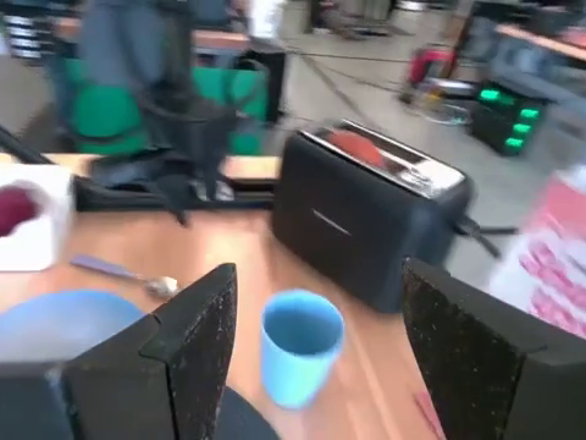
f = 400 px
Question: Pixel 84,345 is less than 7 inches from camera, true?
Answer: No.

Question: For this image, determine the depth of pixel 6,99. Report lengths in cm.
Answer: 265.8 centimeters.

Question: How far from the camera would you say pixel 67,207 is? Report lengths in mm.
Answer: 543 millimeters.

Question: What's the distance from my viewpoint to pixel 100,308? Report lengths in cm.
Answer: 39.6 centimeters.

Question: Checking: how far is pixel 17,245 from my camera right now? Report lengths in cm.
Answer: 46.6 centimeters.

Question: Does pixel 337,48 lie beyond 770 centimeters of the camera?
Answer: No.

